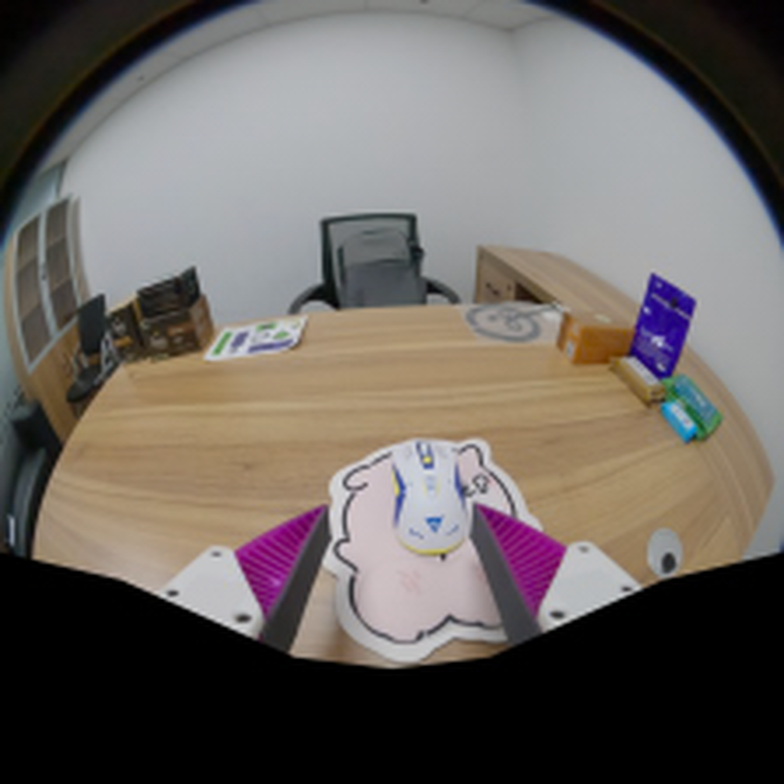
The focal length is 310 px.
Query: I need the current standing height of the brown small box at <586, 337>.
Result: 7.6 centimeters
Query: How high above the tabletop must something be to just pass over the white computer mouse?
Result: 4.4 centimeters
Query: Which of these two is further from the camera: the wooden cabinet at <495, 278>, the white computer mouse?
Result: the wooden cabinet
